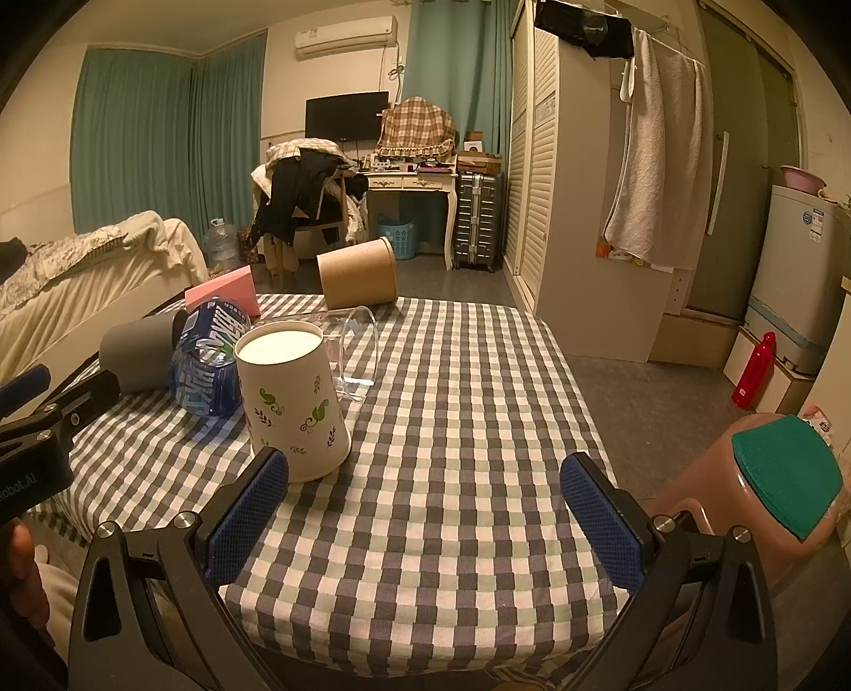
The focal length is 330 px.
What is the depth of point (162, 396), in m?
0.24
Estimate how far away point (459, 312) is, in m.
0.41
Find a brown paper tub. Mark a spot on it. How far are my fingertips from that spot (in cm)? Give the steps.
Where the fingertips would meet: pixel (428, 447), depth ≈ 12.9 cm
Brown paper tub: pixel (359, 274), depth ≈ 36.5 cm
Ahead = object depth - fingertip depth = 36.5 - 12.9 = 23.6 cm
Right of the fingertips ≈ -7.8 cm
Down from the fingertips ≈ -13.2 cm
Total distance = √(ahead² + right² + down²) = √(23.6² + (-7.8)² + (-13.2)²) = 28.1 cm
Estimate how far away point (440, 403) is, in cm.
25.8
